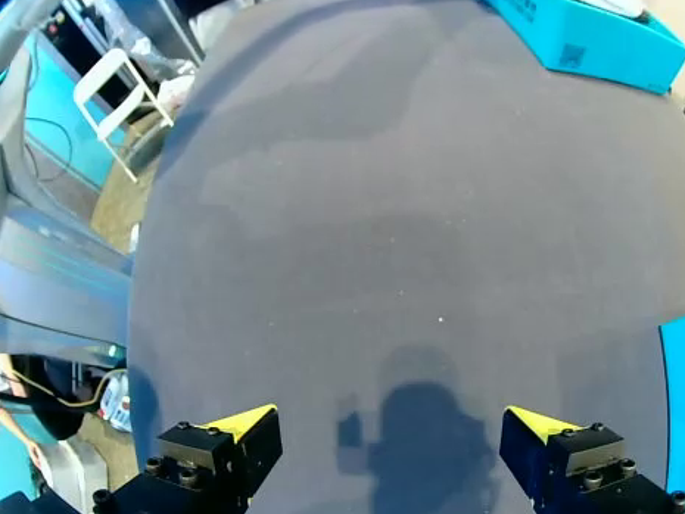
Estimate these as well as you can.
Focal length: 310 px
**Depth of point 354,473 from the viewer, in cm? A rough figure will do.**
Somewhere near 23 cm.

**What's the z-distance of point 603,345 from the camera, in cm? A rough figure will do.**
Around 21 cm.

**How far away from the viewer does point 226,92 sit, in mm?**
Somewhere near 478 mm.

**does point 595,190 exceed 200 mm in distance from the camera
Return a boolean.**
true

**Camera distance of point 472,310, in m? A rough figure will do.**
About 0.25 m from the camera.

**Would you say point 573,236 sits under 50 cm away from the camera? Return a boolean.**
true

